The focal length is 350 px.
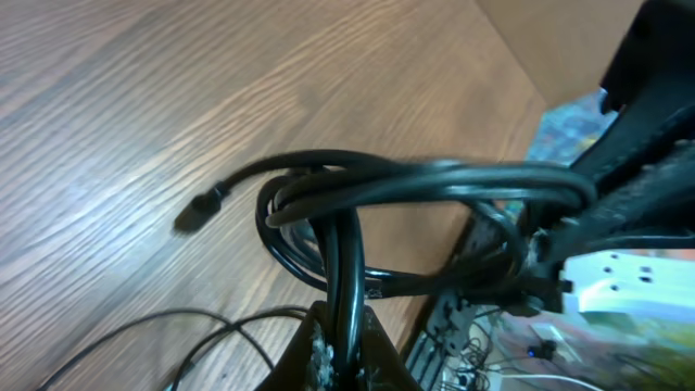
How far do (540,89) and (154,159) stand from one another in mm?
818

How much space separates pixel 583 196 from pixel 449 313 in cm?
40.6

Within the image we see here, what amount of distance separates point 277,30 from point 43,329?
403 millimetres

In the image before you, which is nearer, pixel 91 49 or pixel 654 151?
pixel 654 151

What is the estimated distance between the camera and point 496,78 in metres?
0.732

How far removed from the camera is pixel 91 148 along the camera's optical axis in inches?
12.73

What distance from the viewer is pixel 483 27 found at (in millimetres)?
753

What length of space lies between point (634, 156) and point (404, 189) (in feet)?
0.259

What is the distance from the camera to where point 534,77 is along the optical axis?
80.7 cm

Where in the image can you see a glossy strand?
[348, 270]

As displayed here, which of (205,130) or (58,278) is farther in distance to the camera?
(205,130)

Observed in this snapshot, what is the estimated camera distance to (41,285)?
0.927 ft

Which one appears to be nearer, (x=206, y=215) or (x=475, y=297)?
(x=206, y=215)

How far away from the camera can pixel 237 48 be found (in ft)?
1.402

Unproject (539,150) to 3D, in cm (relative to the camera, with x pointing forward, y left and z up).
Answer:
(95.0, -51.6, 12.4)

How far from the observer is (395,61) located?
1.887ft

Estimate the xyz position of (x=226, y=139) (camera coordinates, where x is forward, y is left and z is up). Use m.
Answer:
(0.393, 0.136, 0.063)

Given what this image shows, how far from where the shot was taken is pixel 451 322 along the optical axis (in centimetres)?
46.8
